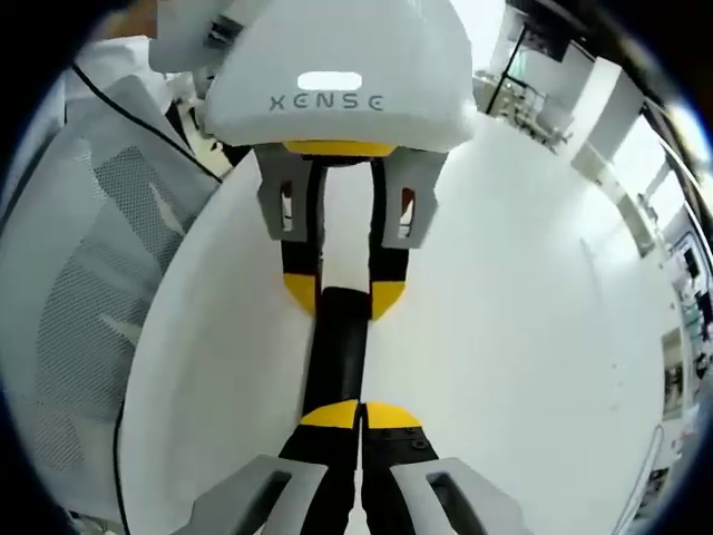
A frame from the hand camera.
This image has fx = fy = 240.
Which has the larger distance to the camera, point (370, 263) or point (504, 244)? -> point (504, 244)
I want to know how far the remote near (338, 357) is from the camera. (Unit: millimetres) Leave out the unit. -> 149
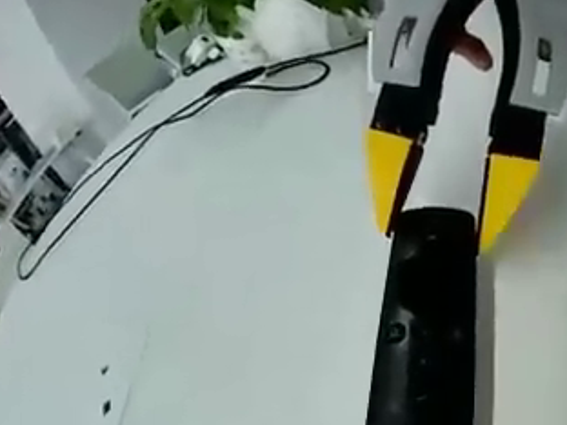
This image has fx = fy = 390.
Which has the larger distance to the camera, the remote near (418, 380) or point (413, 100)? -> point (413, 100)
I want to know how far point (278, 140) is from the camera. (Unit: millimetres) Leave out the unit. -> 368
